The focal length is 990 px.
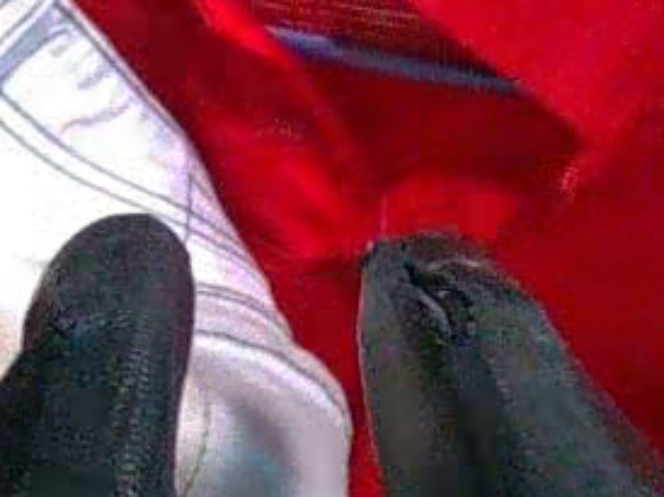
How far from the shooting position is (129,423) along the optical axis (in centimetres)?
6.8

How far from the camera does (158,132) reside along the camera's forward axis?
22.7cm

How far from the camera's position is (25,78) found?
0.170 m

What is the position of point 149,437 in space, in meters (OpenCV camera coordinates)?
(-0.013, 0.013, 0.068)

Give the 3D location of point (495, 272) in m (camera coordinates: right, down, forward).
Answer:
(0.013, 0.002, 0.086)

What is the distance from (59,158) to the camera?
0.181 meters

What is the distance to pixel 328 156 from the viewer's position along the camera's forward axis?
269mm

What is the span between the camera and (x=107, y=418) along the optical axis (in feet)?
0.220

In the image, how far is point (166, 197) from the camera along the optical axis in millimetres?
221

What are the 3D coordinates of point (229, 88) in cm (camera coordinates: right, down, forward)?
(-2.7, -4.2, 25.5)

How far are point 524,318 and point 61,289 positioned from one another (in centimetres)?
3.6

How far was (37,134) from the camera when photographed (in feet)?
0.576

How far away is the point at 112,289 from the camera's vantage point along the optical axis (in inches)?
3.07

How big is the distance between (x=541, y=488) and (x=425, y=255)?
1.10 inches
